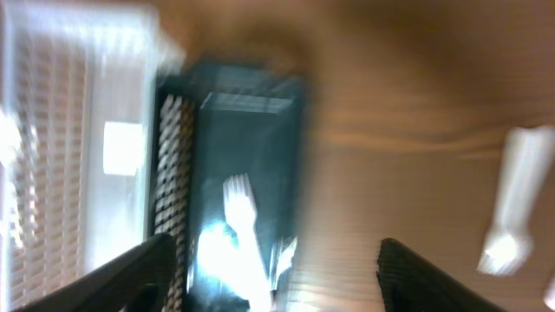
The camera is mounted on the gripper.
Compared with the jaws, the fork located at (531, 142) is off to the right.
The fork located at (531, 142) lies ahead of the gripper tips, along the gripper axis, by 0.194 m.
